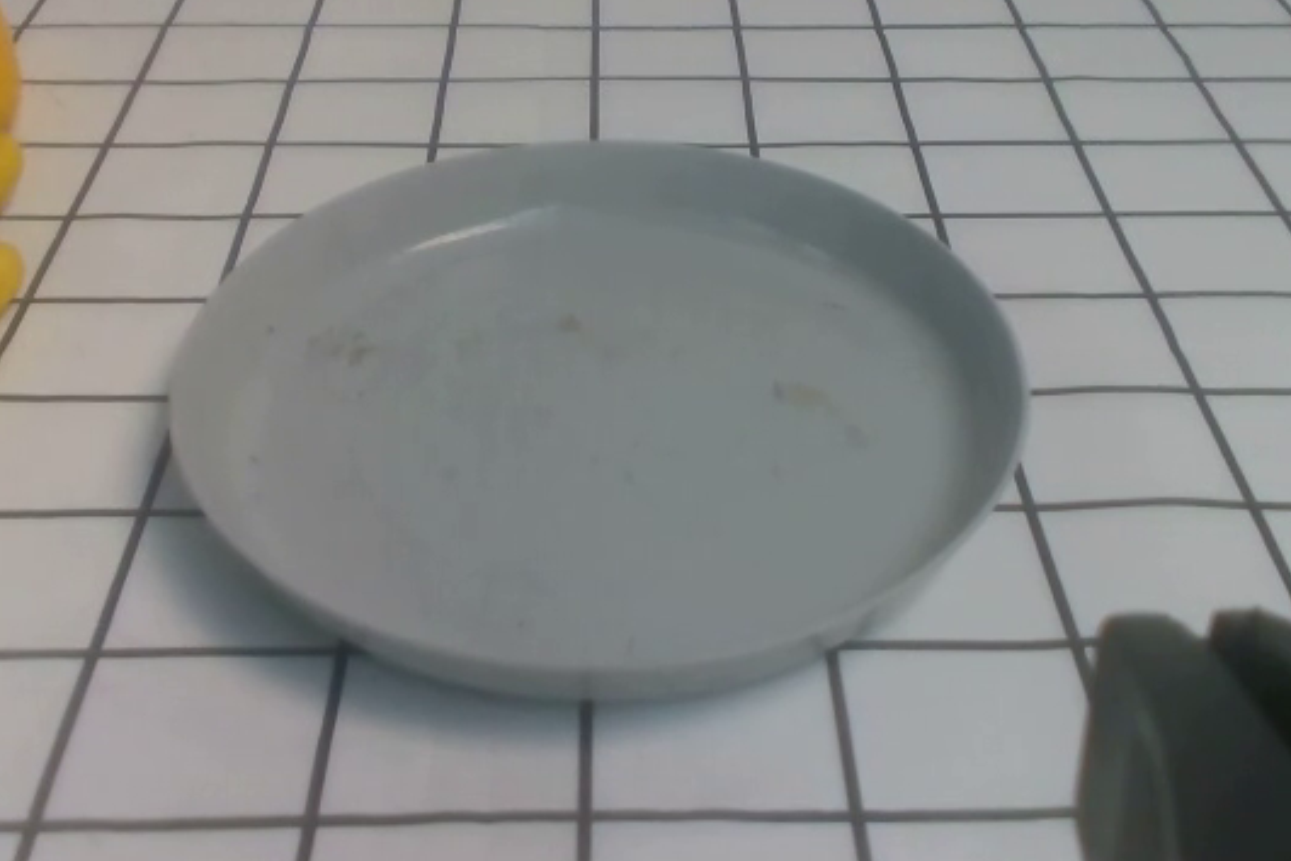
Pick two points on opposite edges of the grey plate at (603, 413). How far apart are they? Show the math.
Real size ~ 19.0 cm
Opposite edges: (171, 422), (1025, 422)
Size in pixels = 1025 - 171 = 854 px
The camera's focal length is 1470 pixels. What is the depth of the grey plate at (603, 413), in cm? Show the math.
Distance from the camera = focal length * real size / size in pixels = 1470 * 19.0 / 854 = 32.7 cm
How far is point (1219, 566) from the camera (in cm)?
32.2
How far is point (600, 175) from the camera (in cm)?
42.2
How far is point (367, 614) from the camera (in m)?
0.304
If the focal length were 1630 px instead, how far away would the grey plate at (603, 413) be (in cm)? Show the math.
Distance from the camera = focal length * real size / size in pixels = 1630 * 19.0 / 854 = 36.3 cm
